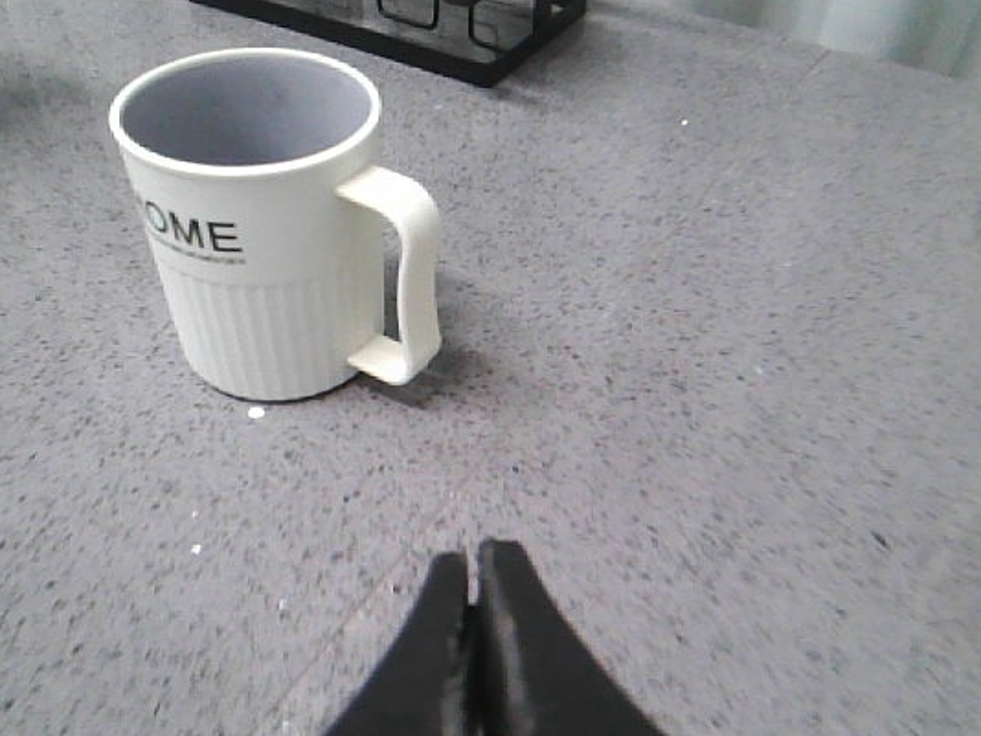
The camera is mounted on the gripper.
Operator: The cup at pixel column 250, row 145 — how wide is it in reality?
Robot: 0.086 meters
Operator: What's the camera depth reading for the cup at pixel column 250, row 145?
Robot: 0.311 meters
